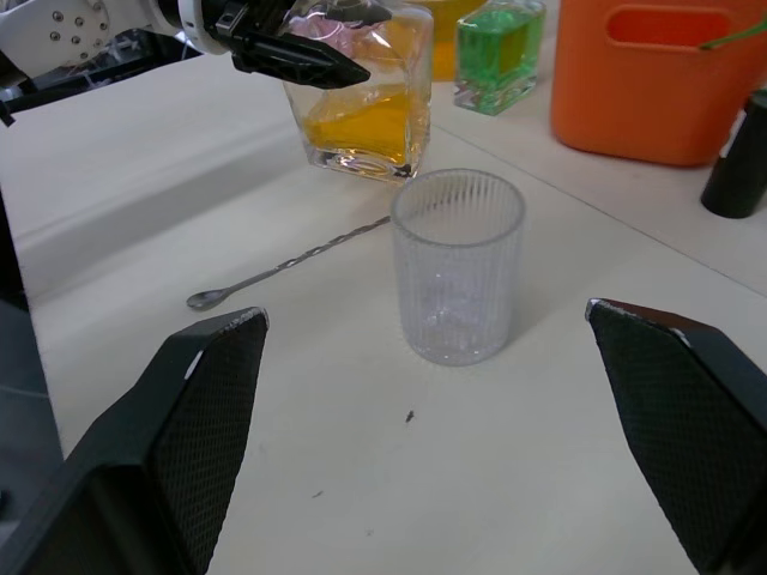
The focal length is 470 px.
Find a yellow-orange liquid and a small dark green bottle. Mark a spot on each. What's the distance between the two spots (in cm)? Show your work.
Yellow-orange liquid: pixel (352, 116), depth ≈ 33.3 cm
Small dark green bottle: pixel (499, 36), depth ≈ 44.5 cm
Difference across the image ≈ 17.6 cm
Depth difference = 44.5 - 33.3 = 11.2 cm
Distance = √(difference across the image² + depth difference²) = √(17.6² + 11.2²) = 20.9 cm
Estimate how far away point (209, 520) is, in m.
0.072
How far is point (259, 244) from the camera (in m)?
0.374
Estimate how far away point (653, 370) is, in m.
0.080
